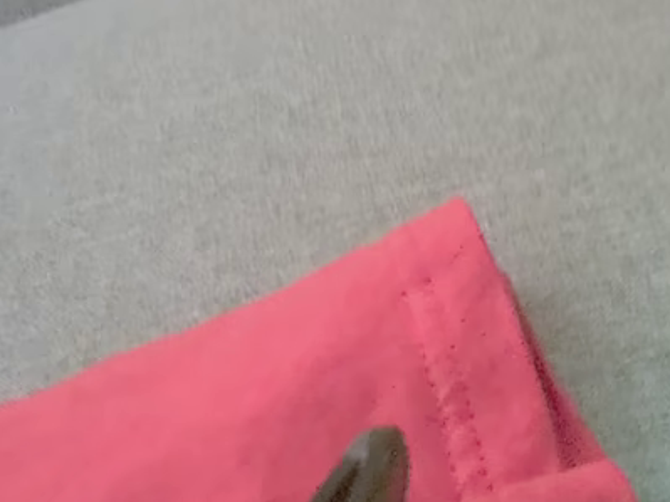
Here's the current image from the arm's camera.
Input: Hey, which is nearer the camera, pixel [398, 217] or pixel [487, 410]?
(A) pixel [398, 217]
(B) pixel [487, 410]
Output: (B) pixel [487, 410]
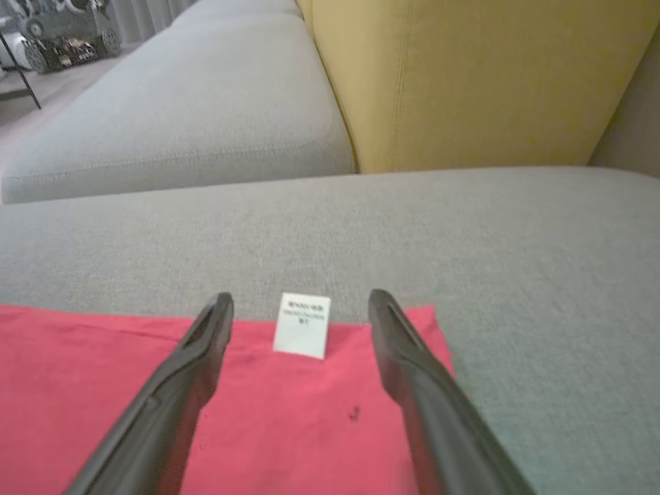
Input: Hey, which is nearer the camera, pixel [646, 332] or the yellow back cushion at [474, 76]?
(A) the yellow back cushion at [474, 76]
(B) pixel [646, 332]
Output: (B) pixel [646, 332]
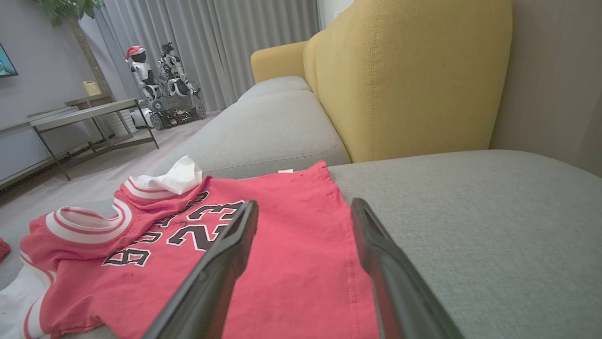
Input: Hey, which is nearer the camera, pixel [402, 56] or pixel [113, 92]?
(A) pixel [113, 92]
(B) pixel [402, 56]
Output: (B) pixel [402, 56]
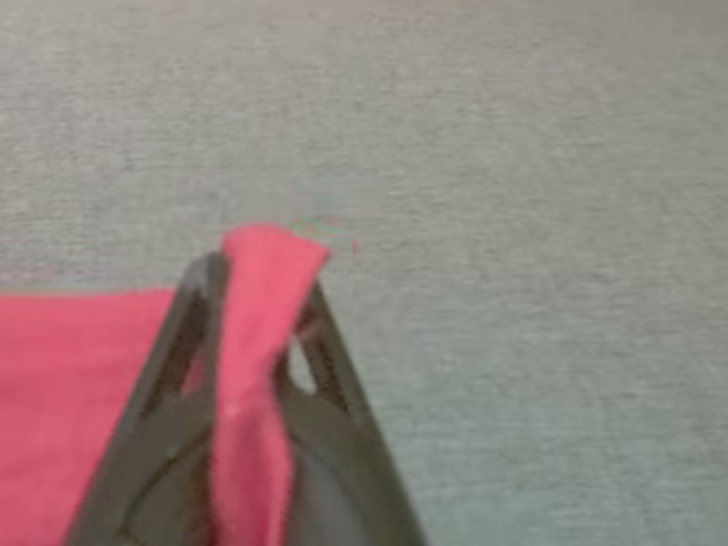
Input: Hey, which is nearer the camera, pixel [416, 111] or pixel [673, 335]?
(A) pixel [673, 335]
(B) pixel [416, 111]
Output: (A) pixel [673, 335]
